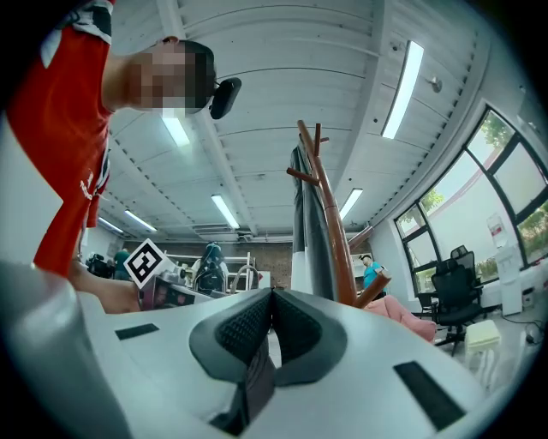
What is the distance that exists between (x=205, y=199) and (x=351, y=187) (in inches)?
122.96

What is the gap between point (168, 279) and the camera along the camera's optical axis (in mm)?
177

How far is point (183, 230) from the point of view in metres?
3.682

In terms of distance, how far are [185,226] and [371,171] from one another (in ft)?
15.830

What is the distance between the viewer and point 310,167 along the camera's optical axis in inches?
15.41

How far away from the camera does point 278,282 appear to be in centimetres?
329.4

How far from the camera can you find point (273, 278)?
335.8cm

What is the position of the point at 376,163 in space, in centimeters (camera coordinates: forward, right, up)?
(182.9, 178.6, 98.9)

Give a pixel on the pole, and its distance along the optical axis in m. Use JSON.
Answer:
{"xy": [333, 214], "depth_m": 0.251}

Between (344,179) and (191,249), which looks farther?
(191,249)

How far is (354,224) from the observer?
364.4 centimetres

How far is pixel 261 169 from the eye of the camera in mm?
2060

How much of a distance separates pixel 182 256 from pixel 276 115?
13.465ft

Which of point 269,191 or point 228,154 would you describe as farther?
point 269,191

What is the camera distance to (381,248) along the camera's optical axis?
3.131 meters

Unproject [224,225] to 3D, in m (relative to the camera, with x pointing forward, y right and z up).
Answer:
(3.535, -1.415, -0.156)

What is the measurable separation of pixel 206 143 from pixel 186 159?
2.192ft

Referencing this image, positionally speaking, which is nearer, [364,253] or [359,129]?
[359,129]
